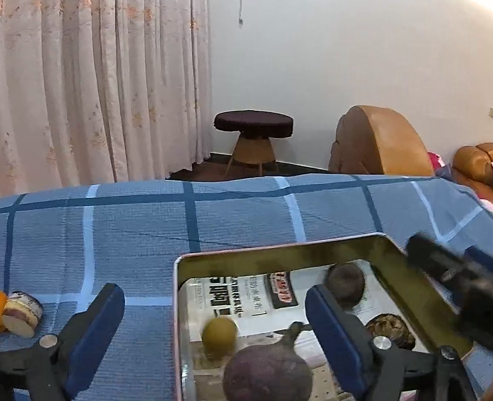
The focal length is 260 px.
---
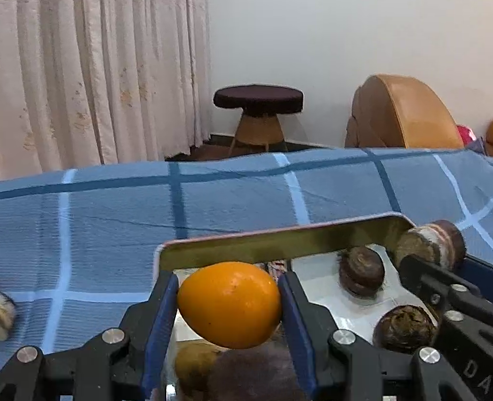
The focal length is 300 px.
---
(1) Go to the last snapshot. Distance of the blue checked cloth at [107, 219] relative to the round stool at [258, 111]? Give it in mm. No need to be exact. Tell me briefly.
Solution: The round stool at [258, 111] and the blue checked cloth at [107, 219] are 1791 millimetres apart.
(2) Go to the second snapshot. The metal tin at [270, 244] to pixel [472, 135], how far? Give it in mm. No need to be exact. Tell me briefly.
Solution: distance from the metal tin at [270, 244] to pixel [472, 135] is roughly 1952 millimetres
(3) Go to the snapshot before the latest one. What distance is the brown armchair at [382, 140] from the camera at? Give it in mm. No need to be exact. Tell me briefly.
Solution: Seen from the camera, the brown armchair at [382, 140] lies at a depth of 1054 millimetres.
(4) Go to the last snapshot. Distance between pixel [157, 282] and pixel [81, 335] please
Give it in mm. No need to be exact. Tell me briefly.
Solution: Measured in 3D, the distance from pixel [157, 282] to pixel [81, 335] is 119 millimetres.
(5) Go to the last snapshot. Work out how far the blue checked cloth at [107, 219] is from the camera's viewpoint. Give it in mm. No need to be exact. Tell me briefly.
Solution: The camera sees the blue checked cloth at [107, 219] at a depth of 232 millimetres.
